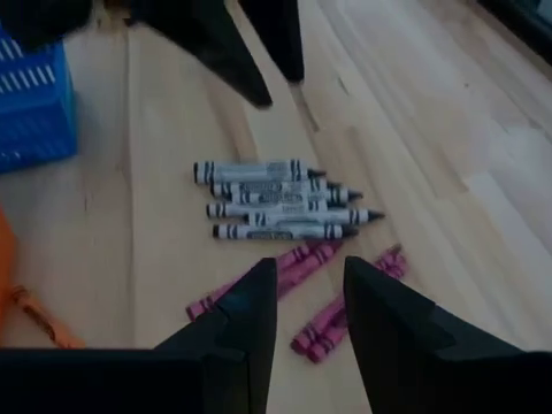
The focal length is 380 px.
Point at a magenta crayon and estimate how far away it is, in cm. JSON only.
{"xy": [300, 252], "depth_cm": 22.7}
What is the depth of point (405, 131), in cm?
29.9
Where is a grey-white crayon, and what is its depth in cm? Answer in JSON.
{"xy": [288, 170], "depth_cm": 26.8}
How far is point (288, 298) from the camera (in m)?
0.216
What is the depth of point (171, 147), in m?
0.286
